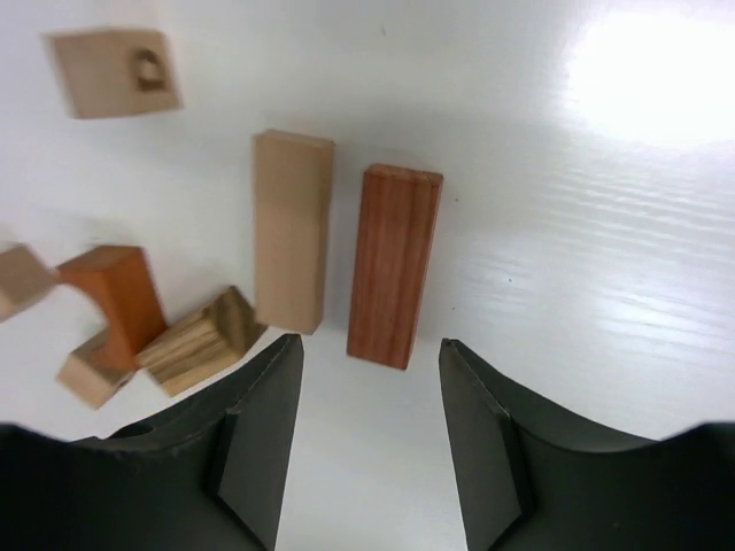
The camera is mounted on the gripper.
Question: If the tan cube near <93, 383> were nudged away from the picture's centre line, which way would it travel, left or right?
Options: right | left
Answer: left

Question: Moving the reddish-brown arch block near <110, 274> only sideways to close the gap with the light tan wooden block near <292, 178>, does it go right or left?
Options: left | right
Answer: right

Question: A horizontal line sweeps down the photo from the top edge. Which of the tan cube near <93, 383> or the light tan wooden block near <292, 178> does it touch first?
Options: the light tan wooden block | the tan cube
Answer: the light tan wooden block

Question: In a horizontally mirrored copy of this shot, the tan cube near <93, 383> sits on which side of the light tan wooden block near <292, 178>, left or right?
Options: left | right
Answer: right

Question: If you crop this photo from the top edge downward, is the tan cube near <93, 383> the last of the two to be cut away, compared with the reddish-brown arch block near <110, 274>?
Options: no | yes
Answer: yes

